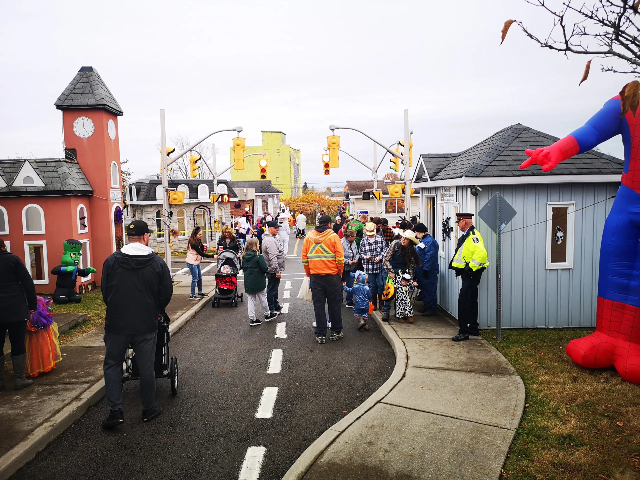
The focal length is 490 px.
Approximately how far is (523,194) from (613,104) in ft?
8.06

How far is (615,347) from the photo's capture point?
20.4 ft

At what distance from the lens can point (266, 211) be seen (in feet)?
154

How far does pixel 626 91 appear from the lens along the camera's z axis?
259 centimetres

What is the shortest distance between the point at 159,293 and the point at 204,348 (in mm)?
3275

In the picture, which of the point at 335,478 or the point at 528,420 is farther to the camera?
the point at 528,420

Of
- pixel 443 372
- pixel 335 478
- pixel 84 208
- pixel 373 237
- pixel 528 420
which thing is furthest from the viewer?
pixel 84 208

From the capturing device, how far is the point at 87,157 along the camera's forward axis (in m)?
14.2

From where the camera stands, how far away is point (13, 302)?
6066 millimetres

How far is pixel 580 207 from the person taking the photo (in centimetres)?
838

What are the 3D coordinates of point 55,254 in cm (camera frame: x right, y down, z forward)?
(-706, 40, 1320)

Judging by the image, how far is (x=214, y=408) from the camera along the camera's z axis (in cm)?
577

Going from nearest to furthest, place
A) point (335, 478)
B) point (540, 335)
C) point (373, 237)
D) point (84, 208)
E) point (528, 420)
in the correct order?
point (335, 478)
point (528, 420)
point (540, 335)
point (373, 237)
point (84, 208)

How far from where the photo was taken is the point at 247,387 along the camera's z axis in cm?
643

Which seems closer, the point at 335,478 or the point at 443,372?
the point at 335,478

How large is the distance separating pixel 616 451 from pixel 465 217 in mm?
4343

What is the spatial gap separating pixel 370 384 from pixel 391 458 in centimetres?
210

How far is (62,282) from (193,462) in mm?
9290

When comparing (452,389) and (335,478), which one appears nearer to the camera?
(335,478)

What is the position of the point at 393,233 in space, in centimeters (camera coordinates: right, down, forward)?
(188, -17, 1270)

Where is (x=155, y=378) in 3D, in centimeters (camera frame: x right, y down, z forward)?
(-198, 166, 596)

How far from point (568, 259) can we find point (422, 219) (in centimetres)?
403

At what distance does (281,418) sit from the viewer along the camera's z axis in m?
5.47
